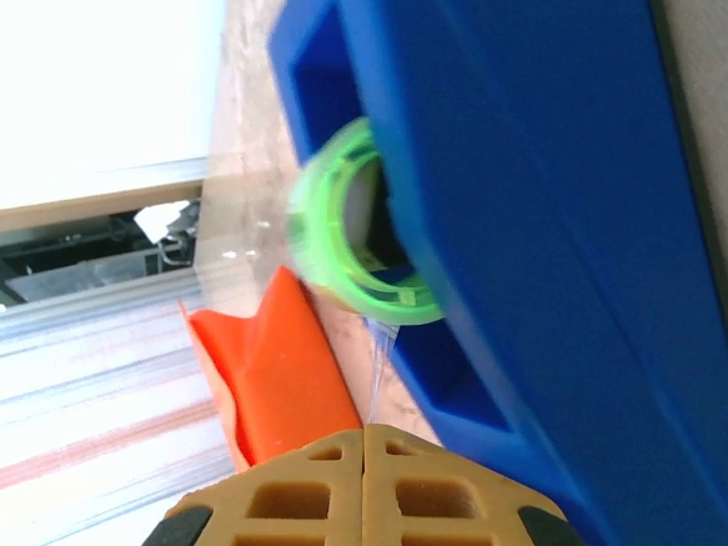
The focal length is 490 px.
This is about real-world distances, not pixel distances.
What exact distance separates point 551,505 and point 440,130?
5.7 centimetres

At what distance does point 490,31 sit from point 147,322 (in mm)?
948

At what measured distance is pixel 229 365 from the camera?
312 millimetres

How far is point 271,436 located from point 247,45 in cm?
26.9

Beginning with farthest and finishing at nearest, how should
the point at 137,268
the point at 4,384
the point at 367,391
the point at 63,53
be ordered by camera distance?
the point at 137,268, the point at 4,384, the point at 63,53, the point at 367,391

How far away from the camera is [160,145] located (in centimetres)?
61.1

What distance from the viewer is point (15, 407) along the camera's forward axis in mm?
807

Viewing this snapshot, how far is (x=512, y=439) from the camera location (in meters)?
0.096

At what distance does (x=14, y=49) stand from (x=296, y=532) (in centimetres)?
49.6

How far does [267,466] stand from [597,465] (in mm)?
58

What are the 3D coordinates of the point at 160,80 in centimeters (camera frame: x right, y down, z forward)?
(-20.8, -19.6, 49.9)

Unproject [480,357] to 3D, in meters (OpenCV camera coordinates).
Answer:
(0.021, 0.015, 0.088)

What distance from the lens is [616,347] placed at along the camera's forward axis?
0.089m

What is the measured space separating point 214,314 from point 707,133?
1.019 ft

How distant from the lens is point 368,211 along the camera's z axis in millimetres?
90

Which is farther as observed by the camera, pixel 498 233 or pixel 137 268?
pixel 137 268

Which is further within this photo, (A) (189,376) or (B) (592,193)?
(A) (189,376)

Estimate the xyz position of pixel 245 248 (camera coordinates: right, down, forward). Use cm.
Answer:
(-12.3, -2.6, 51.1)

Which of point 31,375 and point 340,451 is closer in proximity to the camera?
point 340,451

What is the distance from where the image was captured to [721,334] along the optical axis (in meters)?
0.098

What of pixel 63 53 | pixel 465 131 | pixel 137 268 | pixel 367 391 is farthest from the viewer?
pixel 137 268

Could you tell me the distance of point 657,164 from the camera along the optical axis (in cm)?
9.4

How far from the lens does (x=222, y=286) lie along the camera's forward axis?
27.30 inches
